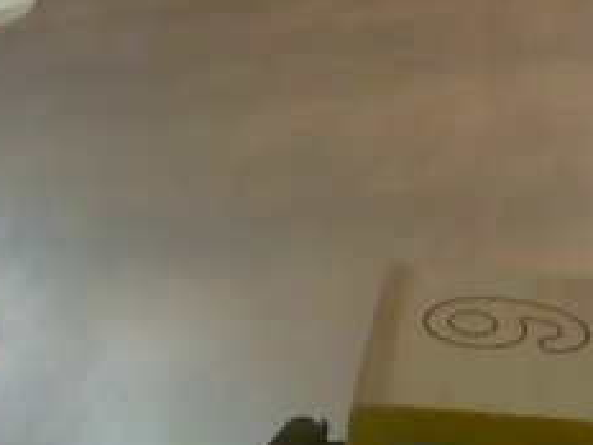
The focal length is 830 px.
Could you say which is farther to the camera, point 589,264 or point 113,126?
point 113,126

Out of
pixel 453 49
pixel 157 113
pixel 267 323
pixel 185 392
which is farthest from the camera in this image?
pixel 185 392

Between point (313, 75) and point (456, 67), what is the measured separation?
0.110 feet

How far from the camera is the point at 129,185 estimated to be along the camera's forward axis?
0.222 metres

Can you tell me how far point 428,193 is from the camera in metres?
0.197

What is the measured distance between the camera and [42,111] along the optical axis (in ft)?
0.720

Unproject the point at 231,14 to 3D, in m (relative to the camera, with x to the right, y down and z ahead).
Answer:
(-0.014, -0.047, 0.191)

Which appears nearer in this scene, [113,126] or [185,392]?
[113,126]

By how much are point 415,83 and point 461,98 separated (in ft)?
0.036

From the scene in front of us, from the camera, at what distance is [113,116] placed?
0.213 metres

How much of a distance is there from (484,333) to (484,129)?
0.111m

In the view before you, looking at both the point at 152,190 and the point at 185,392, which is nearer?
the point at 152,190

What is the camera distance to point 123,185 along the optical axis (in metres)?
0.223

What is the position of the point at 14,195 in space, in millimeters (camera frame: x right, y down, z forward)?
(-73, -8, 235)

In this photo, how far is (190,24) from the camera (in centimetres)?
19.5

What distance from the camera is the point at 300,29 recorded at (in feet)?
0.614

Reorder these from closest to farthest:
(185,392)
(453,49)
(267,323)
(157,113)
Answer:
(453,49), (157,113), (267,323), (185,392)

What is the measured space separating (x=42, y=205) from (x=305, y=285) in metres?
0.073

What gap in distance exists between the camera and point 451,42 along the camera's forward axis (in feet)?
0.582

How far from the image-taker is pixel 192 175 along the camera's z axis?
0.215m

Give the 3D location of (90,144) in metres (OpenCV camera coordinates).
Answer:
(-0.050, -0.020, 0.220)

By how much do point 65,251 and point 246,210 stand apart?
0.056 metres
